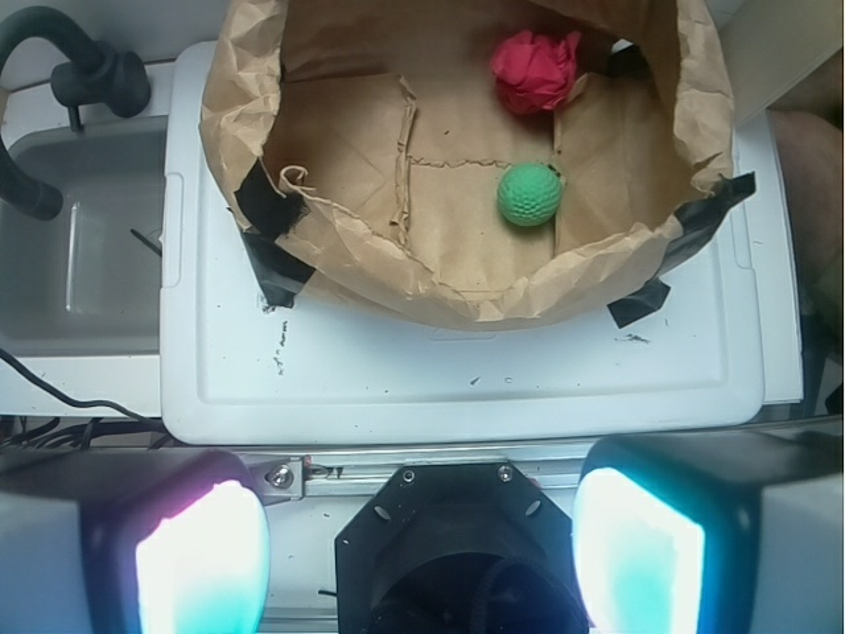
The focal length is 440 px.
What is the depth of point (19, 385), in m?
0.303
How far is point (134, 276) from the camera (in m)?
0.361
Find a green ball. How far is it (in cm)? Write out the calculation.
Position in the image: (532, 185)
Edges: (498, 194), (561, 194)
Size in the image = 561 - 498 = 63 px
True size ≈ 3.9 cm
Distance from the camera = focal length × true size / size in the image = 440 × 3.9 / 63 = 27.2 cm
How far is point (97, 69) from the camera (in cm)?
28.7
